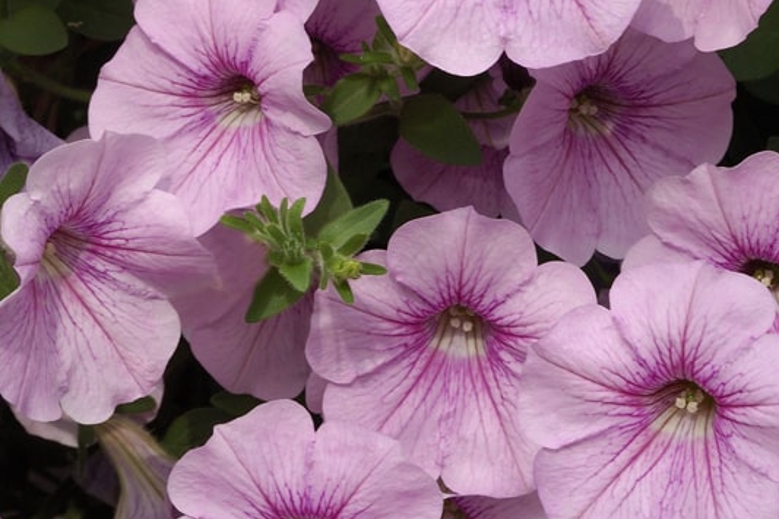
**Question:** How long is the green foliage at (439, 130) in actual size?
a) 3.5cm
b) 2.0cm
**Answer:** b

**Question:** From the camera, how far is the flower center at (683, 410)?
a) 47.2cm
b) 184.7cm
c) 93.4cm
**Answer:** a

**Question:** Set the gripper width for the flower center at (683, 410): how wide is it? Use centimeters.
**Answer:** 1.2cm.

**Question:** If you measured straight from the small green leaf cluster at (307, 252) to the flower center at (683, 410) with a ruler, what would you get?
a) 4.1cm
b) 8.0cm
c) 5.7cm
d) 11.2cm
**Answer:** b

